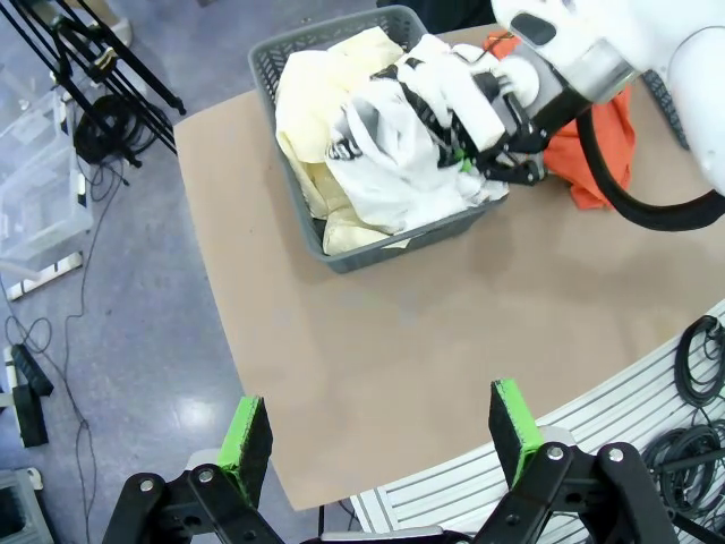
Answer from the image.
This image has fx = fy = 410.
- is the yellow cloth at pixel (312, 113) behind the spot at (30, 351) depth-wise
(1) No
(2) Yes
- 1
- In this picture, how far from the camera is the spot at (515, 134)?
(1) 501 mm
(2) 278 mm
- 2
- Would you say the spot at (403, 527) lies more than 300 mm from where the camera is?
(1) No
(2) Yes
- 2
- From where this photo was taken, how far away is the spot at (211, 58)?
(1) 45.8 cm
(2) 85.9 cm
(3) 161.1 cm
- 3
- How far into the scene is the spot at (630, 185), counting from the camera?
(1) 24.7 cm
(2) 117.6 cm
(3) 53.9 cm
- 3
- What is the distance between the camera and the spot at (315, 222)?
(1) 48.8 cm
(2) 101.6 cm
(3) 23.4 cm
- 1
